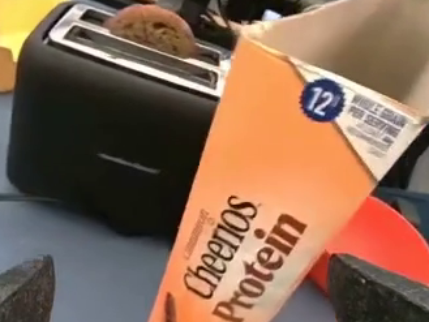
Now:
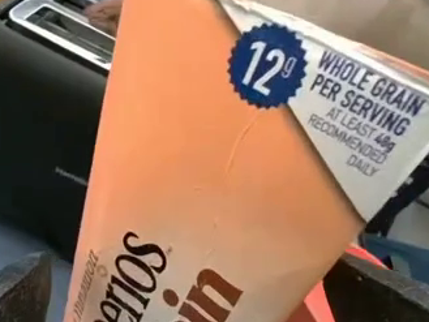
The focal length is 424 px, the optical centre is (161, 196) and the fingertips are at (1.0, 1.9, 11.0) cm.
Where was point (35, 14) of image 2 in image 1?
[68, 33]
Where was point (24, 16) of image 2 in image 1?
[61, 36]
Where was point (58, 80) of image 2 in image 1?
[96, 84]
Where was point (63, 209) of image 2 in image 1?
[111, 189]
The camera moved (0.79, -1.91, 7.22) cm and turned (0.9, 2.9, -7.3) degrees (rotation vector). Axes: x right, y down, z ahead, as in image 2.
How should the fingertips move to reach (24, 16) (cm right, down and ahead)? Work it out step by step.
Match in image 1: (61, 36)
Lens distortion: small
Corrected for the turn = (61, 36) rotated by (-0.9, -2.9, 7.3) degrees = (60, 29)
Parallax in x = 60 - 24 = 36 px
Pixels from centre = 60 - 161 = -101 px
Depth = (focal length × move right - pixels from centre × move ahead) / parallax = (424 × 0.79 - (-101) × 7.22) / 36 = (334.96 - (-729.22)) / 36 = 1064.18 / 36 = 29.6 cm
Right of the camera ≈ -9.7 cm
Down from the camera ≈ -12.7 cm
Offset = (right, down, depth) - fingertips = (-9.7, -12.7, 29.6) - (1.0, 1.9, 11.0) = (-10.7, -14.6, 18.6) cm
Between the fingers? no
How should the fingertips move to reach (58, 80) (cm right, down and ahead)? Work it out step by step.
Match in image 1: (96, 84)
Lens distortion: small
Corrected for the turn = (96, 84) rotated by (-0.9, -2.9, 7.3) degrees = (89, 81)
Parallax in x = 89 - 58 = 31 px
Pixels from centre = 89 - 161 = -72 px
Depth = (focal length × move right - pixels from centre × move ahead) / parallax = (424 × 0.79 - (-72) × 7.22) / 31 = (334.96 - (-519.84)) / 31 = 854.8 / 31 = 27.6 cm
Right of the camera = (x - centre x) × depth / focal length = (58 - 161) × 27.6 / 424 = -6.7 cm
Down from the camera = (y - centre y) × depth / focal length = (80 - 196) × 27.6 / 424 = -7.6 cm
Offset = (right, down, depth) - fingertips = (-6.7, -7.6, 27.6) - (1.0, 1.9, 11.0) = (-7.7, -9.5, 16.6) cm
Between the fingers? no
